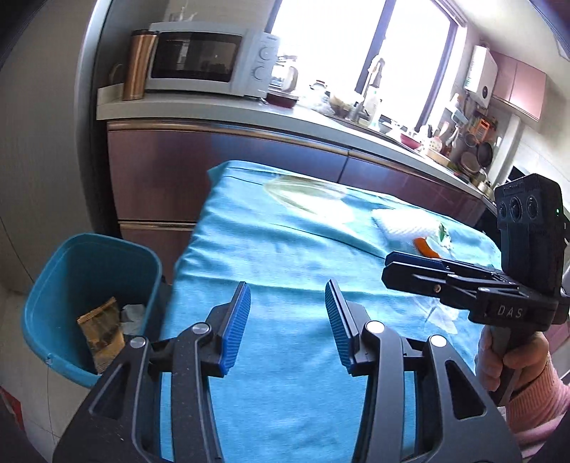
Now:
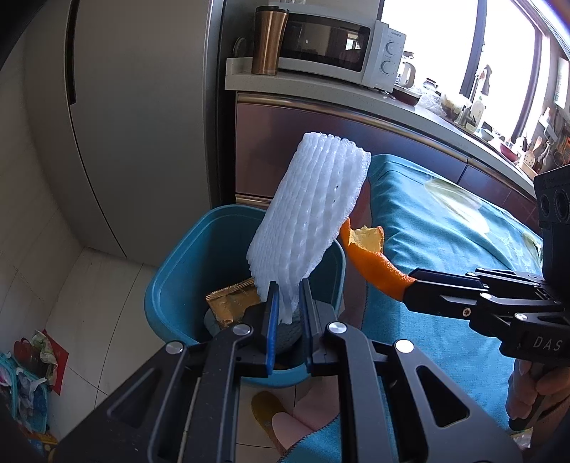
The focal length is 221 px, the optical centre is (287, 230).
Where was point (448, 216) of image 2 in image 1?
[283, 212]
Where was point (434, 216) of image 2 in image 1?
[260, 216]
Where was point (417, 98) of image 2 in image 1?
[295, 100]
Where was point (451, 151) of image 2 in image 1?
[326, 146]
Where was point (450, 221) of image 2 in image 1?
[285, 218]
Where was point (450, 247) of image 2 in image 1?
[273, 246]
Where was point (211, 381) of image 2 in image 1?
on the gripper
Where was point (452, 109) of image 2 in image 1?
[342, 106]
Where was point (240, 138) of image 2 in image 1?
[113, 165]
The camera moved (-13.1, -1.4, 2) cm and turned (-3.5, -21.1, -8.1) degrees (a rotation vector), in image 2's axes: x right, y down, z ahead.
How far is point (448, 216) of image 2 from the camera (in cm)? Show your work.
Match in image 1: (283, 212)
Lens distortion: too large to triangulate
Depth by eye ≈ 26.5 cm
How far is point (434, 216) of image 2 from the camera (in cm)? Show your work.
Match in image 1: (260, 216)
Lens distortion: too large to triangulate
Depth by eye ≈ 25.6 cm
